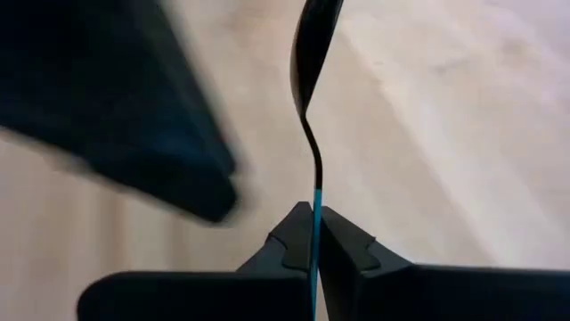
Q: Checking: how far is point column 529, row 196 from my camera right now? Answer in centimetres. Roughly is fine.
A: 18 cm
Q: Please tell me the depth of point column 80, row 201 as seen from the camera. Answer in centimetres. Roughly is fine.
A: 25 cm
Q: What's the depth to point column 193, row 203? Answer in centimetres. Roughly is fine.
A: 7 cm
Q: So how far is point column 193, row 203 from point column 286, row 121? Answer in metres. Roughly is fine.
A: 0.18 m
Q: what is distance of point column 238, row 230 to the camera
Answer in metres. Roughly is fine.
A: 0.21 m
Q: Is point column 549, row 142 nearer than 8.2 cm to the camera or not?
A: No
